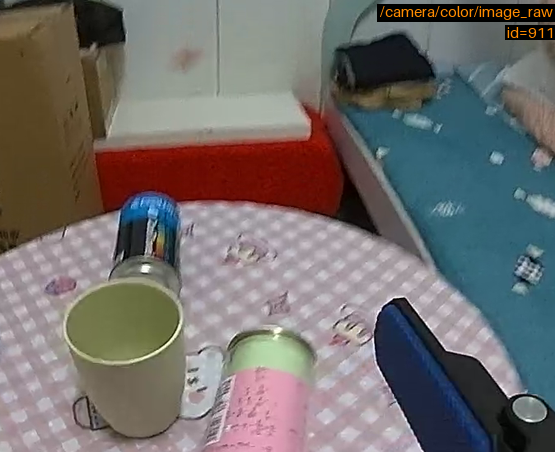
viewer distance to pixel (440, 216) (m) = 1.110
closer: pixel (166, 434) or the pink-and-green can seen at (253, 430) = pink-and-green can seen at (253, 430)
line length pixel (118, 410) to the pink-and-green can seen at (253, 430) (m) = 0.098
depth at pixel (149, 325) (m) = 0.350
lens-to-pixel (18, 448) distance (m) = 0.325
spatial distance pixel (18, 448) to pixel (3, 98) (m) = 0.855
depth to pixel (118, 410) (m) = 0.322
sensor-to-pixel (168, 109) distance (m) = 1.658
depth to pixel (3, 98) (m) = 0.944
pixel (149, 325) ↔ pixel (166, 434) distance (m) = 0.088
